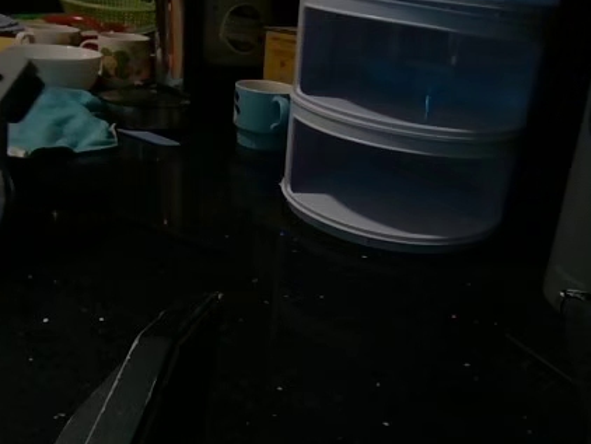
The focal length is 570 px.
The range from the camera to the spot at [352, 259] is 46.2 centimetres.
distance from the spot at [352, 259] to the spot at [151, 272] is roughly 15.6 centimetres
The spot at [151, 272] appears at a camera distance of 42.0 centimetres.
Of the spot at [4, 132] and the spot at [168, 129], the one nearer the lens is the spot at [4, 132].
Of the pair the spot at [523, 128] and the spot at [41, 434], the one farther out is the spot at [523, 128].
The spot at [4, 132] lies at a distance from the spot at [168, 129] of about 34.9 centimetres.
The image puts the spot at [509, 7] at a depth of 41.5 centimetres.
